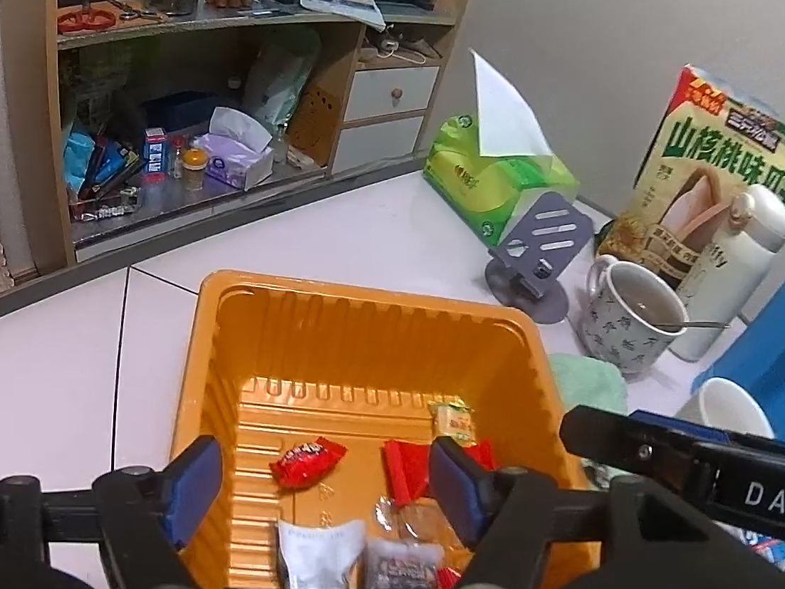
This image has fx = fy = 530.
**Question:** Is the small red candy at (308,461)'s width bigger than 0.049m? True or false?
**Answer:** False.

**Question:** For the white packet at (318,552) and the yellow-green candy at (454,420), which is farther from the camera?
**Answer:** The yellow-green candy.

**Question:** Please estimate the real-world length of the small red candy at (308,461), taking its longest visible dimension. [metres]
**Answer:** 0.04m.

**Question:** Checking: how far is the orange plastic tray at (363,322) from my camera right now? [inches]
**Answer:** 13in.

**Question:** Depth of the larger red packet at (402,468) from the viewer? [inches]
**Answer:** 12in.

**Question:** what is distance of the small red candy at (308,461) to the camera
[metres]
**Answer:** 0.29m.

